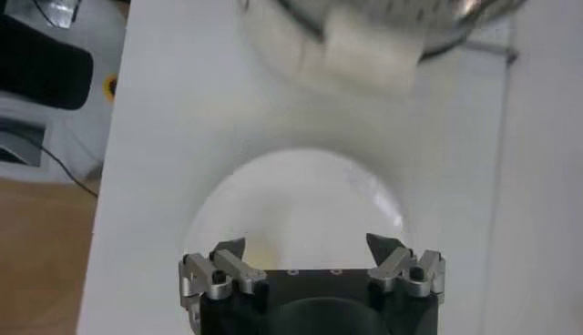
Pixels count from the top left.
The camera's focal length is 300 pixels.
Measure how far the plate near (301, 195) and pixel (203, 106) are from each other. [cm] 17.6
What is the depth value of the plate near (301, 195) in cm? 41.7
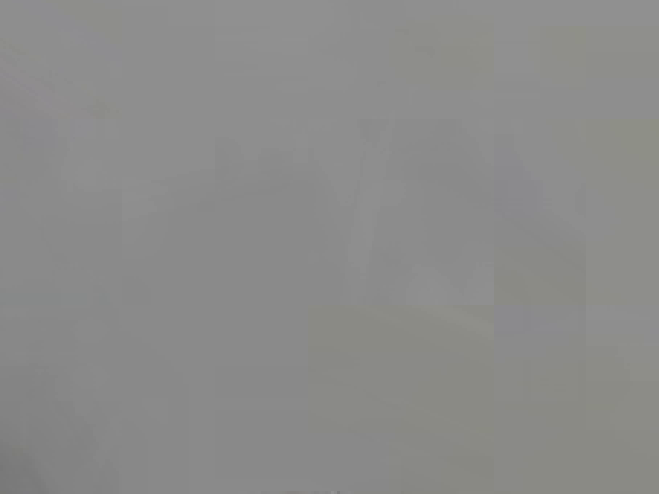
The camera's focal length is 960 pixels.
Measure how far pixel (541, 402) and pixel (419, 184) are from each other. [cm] 18.9
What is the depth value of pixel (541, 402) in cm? 70.2
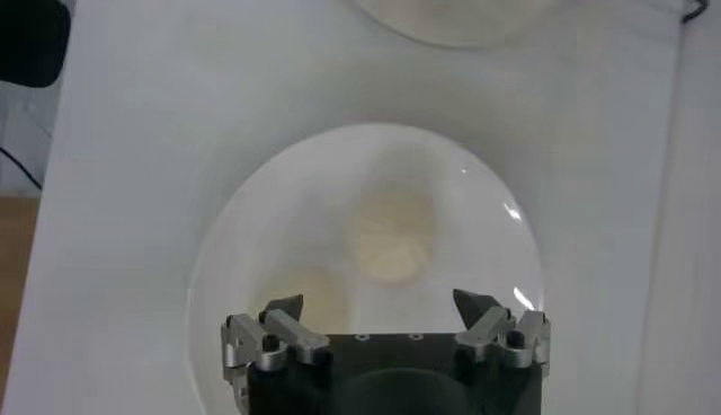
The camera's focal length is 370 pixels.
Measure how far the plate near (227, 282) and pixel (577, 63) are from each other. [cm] 40.7
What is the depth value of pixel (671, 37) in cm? 42.5
